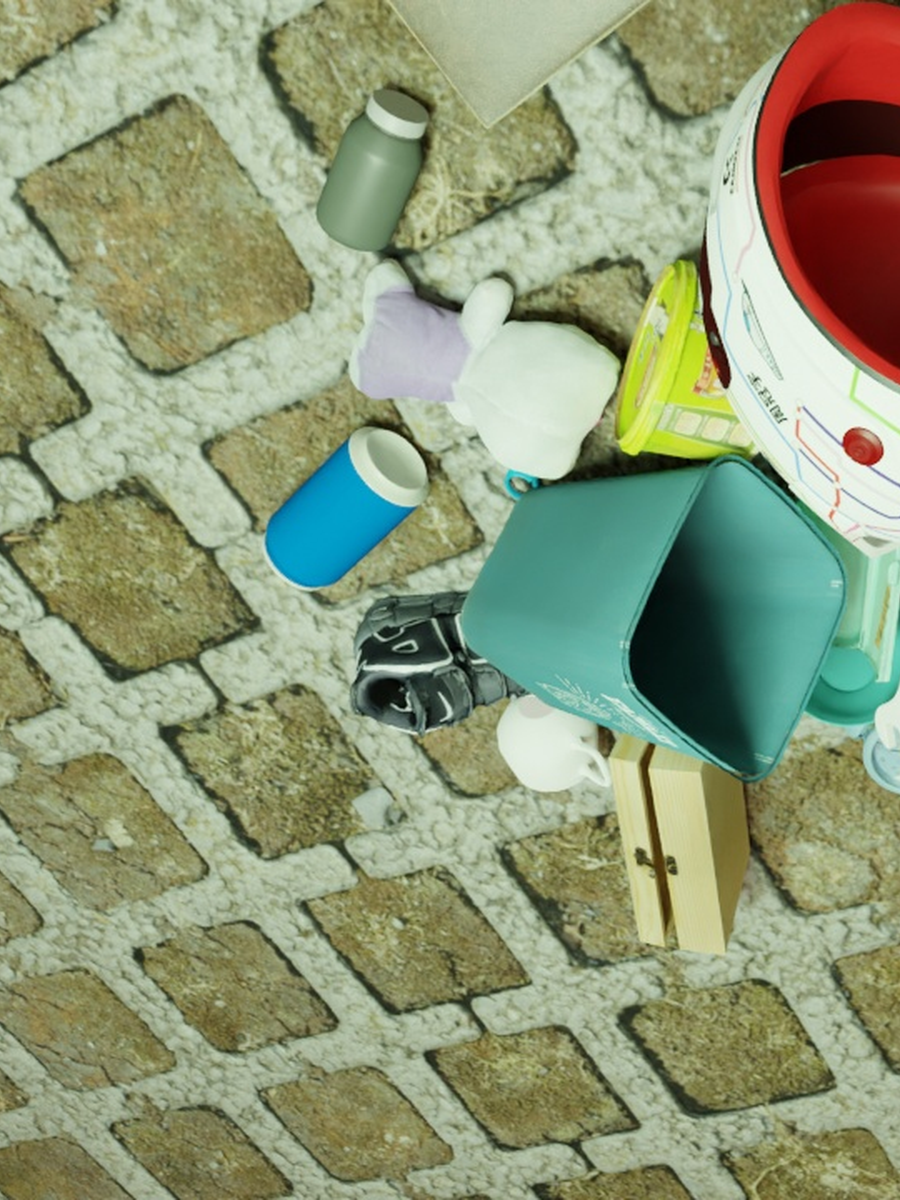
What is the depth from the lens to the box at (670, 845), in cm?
134.6
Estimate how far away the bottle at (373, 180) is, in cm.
111.3
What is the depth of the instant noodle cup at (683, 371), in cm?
111.7
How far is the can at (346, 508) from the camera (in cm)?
127.7
